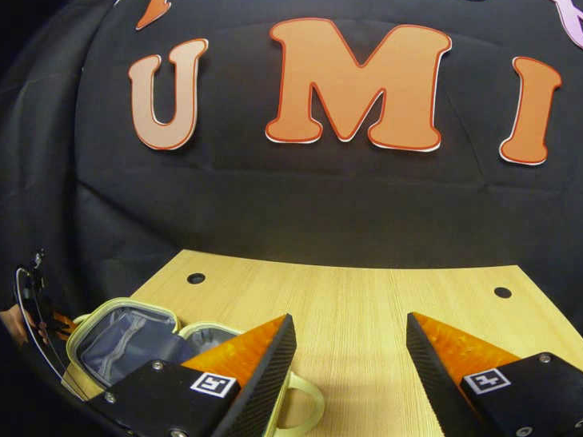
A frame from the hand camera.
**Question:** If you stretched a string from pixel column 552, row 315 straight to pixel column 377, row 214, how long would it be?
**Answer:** Somewhere around 57.1 centimeters.

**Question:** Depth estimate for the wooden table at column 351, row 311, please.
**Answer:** Roughly 52.7 centimeters from the viewpoint.

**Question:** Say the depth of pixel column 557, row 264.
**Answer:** Depth: 48.4 centimeters.

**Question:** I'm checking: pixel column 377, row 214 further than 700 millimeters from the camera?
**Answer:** no

